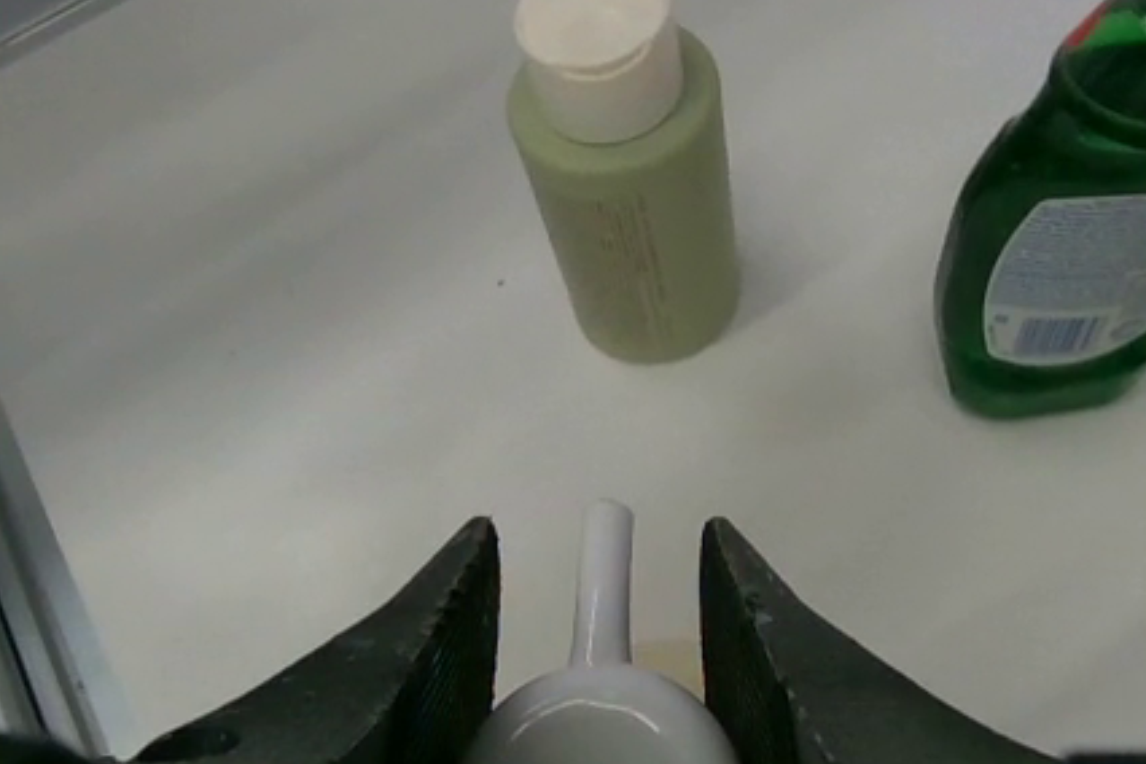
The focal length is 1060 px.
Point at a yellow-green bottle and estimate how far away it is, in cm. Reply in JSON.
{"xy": [617, 92], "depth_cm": 30.4}
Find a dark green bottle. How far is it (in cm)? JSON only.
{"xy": [1101, 208], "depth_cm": 29.0}
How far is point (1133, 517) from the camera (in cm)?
36.4
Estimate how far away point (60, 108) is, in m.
0.544
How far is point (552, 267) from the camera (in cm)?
45.0
